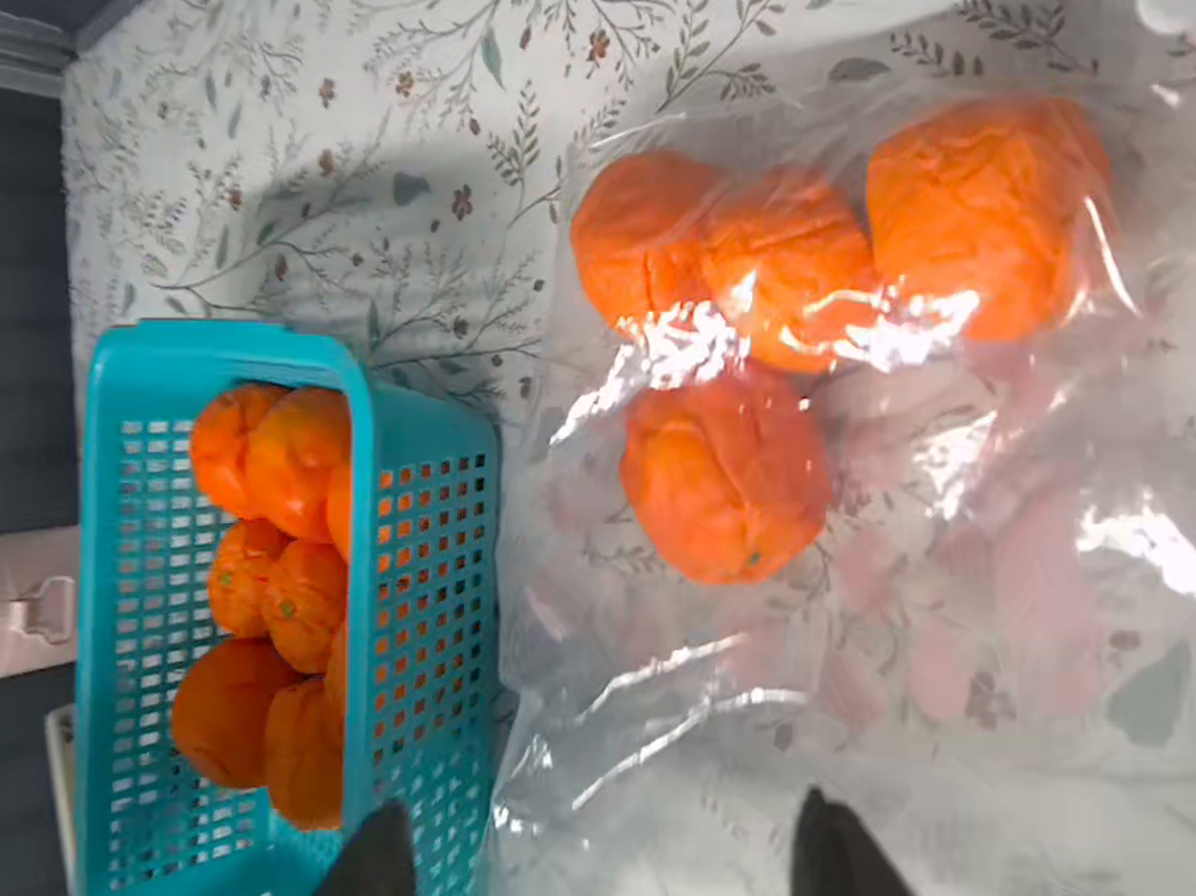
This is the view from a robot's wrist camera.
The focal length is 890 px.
Is the claim 'the teal basket at (202, 874) is not on the left side of the photo' correct?
Answer:
no
Drag the teal basket at (202, 874) horizontally toward the nearest side edge of the frame. Which of its sides is at the back, right or left?
Answer:
right
